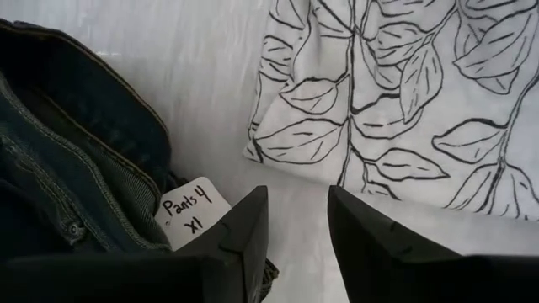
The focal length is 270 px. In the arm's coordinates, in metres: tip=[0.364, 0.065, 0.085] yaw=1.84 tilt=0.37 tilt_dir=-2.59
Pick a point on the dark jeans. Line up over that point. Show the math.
Dark jeans: at (68, 169)
Going straight down, the gripper lands at: (297, 181)
Error right in the picture: about -0.094 m
Error up in the picture: about 0.012 m
Picture right, in the arm's axes = (cos(yaw), sin(yaw)) = (cos(1.84), sin(1.84)) = (-0.266, 0.964)
Picture up, in the arm's axes = (-sin(yaw), cos(yaw)) = (-0.964, -0.266)
Move = error right * picture right + error up * picture up = -0.094 * (-0.266, 0.964) + 0.012 * (-0.964, -0.266) = (0.013, -0.094) m
Goal = tip + move = (0.364, 0.065) + (0.013, -0.094) = (0.377, -0.029) m
Distance to move = sqrt(0.013^2 + (-0.094)^2) = 0.095 m
Already lined up (within 0.02 m)? 0.095 >= 0.02, so no
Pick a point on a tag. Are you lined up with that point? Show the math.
Tag: at (192, 211)
Going straight down, the gripper lands at: (297, 181)
Error right in the picture: about -0.058 m
Error up in the picture: about -0.013 m
Picture right, in the arm's axes = (cos(yaw), sin(yaw)) = (cos(1.84), sin(1.84)) = (-0.266, 0.964)
Picture up, in the arm's axes = (-sin(yaw), cos(yaw)) = (-0.964, -0.266)
Move = error right * picture right + error up * picture up = -0.058 * (-0.266, 0.964) + (-0.013) * (-0.964, -0.266) = (0.028, -0.052) m
Goal = tip + move = (0.364, 0.065) + (0.028, -0.052) = (0.392, 0.013) m
Distance to move = sqrt(0.028^2 + (-0.052)^2) = 0.059 m
Lined up (within 0.02 m)? 0.059 >= 0.02, so no
